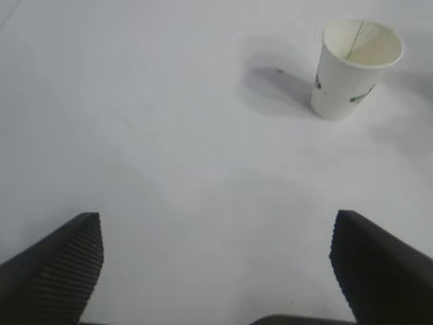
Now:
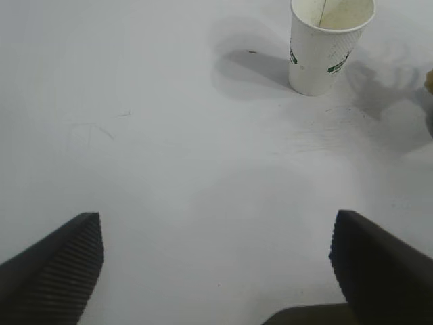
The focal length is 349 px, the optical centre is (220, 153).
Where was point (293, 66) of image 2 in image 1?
[316, 91]
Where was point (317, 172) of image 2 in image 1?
[324, 193]
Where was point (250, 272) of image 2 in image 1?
[247, 276]
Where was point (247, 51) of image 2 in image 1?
[275, 70]
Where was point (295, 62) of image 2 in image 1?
[319, 88]
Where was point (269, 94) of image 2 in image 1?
[290, 113]
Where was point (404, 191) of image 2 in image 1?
[404, 225]
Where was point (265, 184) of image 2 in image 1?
[273, 197]
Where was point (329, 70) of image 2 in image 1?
[350, 100]
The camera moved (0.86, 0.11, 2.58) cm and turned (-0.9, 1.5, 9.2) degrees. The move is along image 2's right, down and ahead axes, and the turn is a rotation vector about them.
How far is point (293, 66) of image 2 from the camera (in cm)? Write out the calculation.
In image 1: (316, 91)
Lens distortion: small
Corrected for the turn = (316, 91) rotated by (0.9, -1.5, -9.2) degrees = (295, 72)
Parallax in y = 72 - 66 = 6 px, too small to triangulate
Estimated depth ≈ 42.2 cm
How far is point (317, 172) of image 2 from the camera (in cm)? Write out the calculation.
In image 1: (324, 193)
Lens distortion: small
Corrected for the turn = (324, 193) rotated by (0.9, -1.5, -9.2) degrees = (319, 171)
Parallax in x = 319 - 317 = 2 px, too small to triangulate
Estimated depth ≈ 39.8 cm
